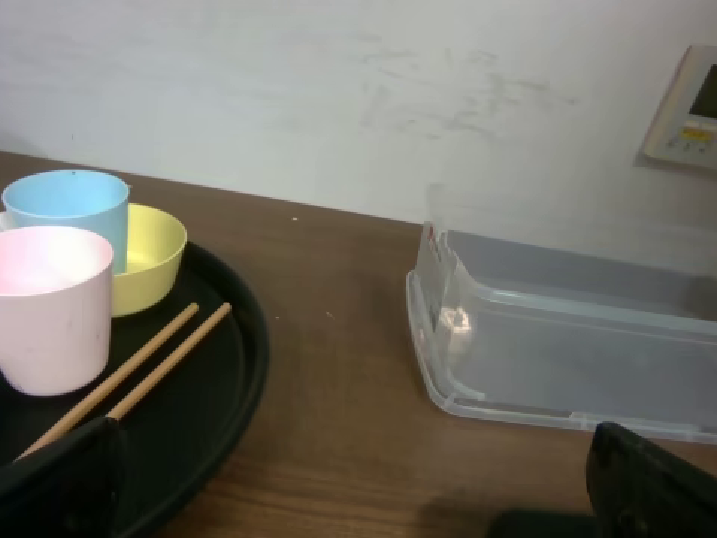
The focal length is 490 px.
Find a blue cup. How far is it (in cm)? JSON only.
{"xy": [78, 199], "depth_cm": 36.0}
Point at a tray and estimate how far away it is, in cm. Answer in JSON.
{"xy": [187, 423], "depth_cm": 29.1}
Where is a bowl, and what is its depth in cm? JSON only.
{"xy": [157, 230], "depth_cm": 41.3}
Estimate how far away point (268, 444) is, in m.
0.294
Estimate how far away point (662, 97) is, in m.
0.548
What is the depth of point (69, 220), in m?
0.307
